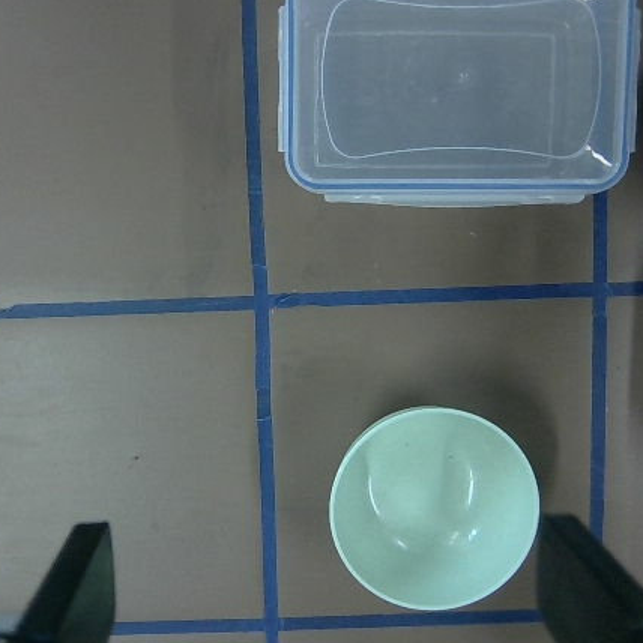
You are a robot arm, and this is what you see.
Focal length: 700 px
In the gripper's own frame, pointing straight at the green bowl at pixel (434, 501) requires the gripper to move down.
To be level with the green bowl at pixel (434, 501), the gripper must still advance 33 centimetres.
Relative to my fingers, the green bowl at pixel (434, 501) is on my right.
